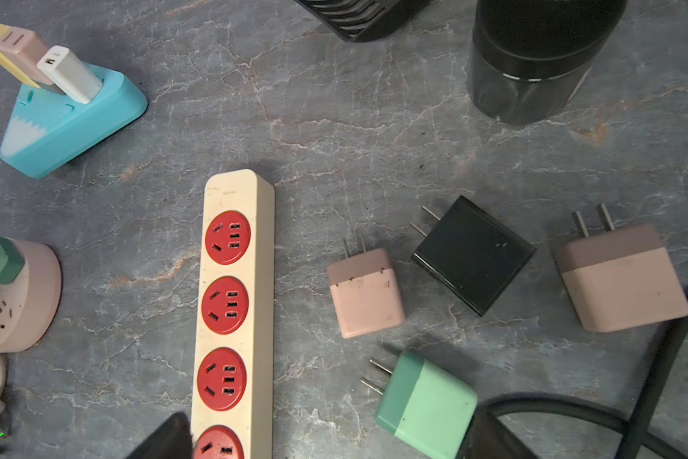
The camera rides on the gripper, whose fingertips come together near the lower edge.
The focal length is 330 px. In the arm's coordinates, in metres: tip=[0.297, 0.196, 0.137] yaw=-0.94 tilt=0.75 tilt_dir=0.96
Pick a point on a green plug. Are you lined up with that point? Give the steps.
Green plug: at (427, 406)
Spot straight below the gripper: (384, 381)
Error right in the picture ≈ 0.027 m
Error up in the picture ≈ -0.009 m
Picture right, in the arm's axes = (cos(yaw), sin(yaw)) = (cos(-0.94), sin(-0.94)) = (0.590, -0.808)
Picture up, in the arm's axes = (-sin(yaw), cos(yaw)) = (0.808, 0.590)
Move = error right · picture right + error up · picture up = 0.027 · (0.590, -0.808) + (-0.009) · (0.808, 0.590) = (0.009, -0.027) m
Target = tip + move = (0.297, 0.196) + (0.009, -0.027) = (0.306, 0.169) m
Length of the move = √(0.009² + (-0.027)²) = 0.028 m
Lined up (within 0.02 m)? 0.028 ≥ 0.02, so no
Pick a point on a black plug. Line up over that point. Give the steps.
Black plug: at (472, 253)
Spot straight below the gripper: (384, 381)
Error right in the picture ≈ 0.056 m
Error up in the picture ≈ 0.070 m
Picture right, in the arm's axes = (cos(yaw), sin(yaw)) = (cos(-0.94), sin(-0.94)) = (0.590, -0.808)
Picture up, in the arm's axes = (-sin(yaw), cos(yaw)) = (0.808, 0.590)
Move = error right · picture right + error up · picture up = 0.056 · (0.590, -0.808) + 0.070 · (0.808, 0.590) = (0.090, -0.004) m
Target = tip + move = (0.297, 0.196) + (0.090, -0.004) = (0.387, 0.192) m
Length of the move = √(0.090² + (-0.004)²) = 0.090 m
Already lined up (within 0.02 m)? 0.090 ≥ 0.02, so no
